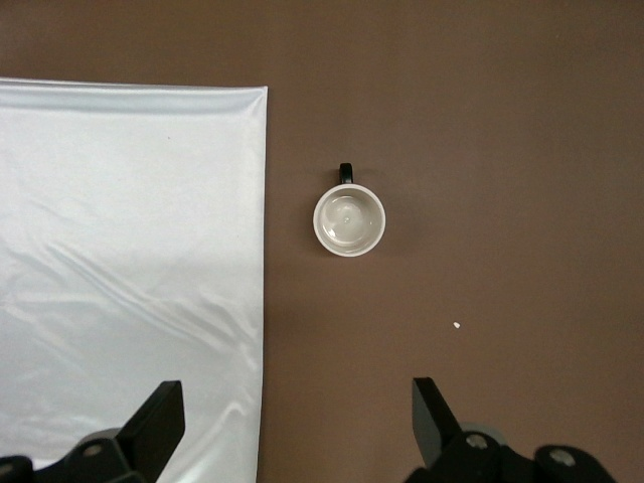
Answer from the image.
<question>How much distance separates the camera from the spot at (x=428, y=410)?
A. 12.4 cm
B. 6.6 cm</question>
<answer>A.</answer>
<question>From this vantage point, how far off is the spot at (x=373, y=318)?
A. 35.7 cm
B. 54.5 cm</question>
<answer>B.</answer>
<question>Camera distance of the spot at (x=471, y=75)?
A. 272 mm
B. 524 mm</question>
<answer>B.</answer>
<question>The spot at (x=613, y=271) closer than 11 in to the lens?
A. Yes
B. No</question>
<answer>B.</answer>
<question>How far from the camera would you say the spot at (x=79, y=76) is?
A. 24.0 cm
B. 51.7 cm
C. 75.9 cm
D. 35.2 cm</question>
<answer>B.</answer>
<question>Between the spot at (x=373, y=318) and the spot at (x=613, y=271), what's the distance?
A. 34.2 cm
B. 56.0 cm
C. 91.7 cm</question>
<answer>A.</answer>
